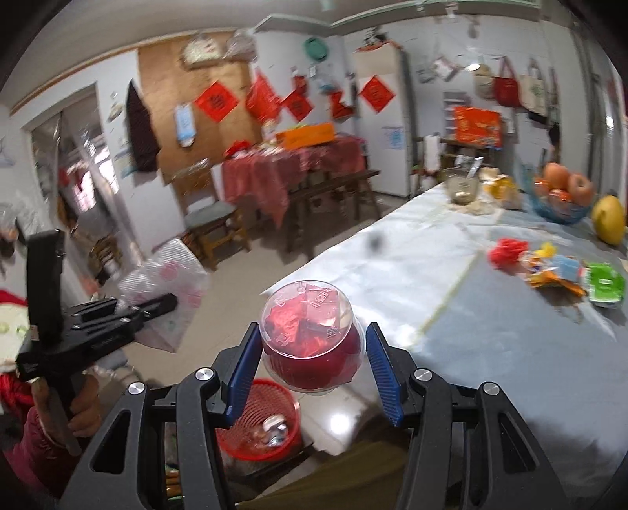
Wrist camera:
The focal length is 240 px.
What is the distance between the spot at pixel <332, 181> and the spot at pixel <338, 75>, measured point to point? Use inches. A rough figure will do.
72 in

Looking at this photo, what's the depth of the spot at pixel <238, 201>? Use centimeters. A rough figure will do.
206 cm

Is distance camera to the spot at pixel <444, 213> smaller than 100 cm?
Yes

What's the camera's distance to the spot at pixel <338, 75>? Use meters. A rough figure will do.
2.30 m

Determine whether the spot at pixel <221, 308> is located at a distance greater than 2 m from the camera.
No

